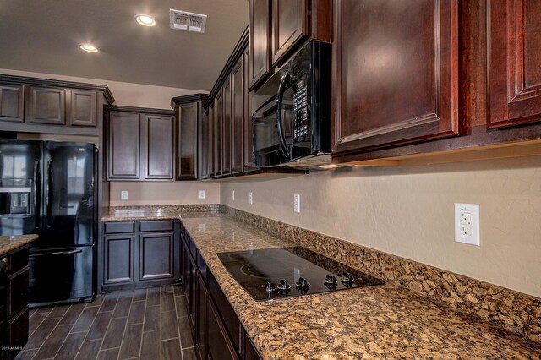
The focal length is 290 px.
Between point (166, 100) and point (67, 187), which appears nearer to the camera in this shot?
point (67, 187)

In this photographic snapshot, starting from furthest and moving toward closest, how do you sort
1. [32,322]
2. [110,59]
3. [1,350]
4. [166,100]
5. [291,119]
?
[166,100] > [110,59] > [32,322] > [1,350] > [291,119]

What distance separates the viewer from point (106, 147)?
3.71 m

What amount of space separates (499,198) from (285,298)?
71 centimetres

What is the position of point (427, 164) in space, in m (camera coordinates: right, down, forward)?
(0.55, -0.05, 1.02)

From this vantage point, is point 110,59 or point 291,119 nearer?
point 291,119

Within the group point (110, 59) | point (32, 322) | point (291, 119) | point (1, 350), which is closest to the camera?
point (291, 119)

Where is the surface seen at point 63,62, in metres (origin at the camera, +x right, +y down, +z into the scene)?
(-2.37, -1.34, 3.33)

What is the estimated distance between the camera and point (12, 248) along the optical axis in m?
1.81

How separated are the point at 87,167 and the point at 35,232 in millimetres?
823

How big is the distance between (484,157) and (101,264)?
3821 mm

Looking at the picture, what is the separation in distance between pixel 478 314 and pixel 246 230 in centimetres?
187

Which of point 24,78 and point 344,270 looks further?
point 24,78

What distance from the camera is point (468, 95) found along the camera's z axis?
0.57m

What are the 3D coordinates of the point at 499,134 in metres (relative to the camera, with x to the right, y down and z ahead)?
(0.41, -0.08, 0.52)

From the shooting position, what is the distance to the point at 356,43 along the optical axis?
33.5 inches

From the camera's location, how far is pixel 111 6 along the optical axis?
2.30 meters

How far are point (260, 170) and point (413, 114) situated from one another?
1.23 meters

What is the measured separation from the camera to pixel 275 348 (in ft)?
2.27

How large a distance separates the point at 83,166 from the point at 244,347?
3.08 meters

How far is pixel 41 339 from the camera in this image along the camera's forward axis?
7.94ft

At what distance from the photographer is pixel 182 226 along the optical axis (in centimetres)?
341

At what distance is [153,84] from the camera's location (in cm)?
412
